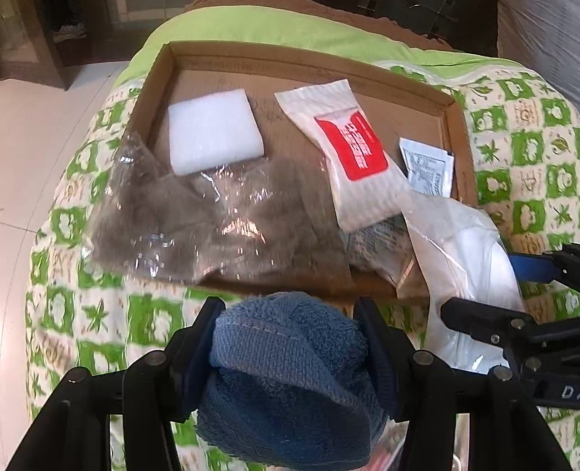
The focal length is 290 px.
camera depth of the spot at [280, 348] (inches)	3
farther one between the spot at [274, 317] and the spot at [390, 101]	spot at [390, 101]
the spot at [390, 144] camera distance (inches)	10
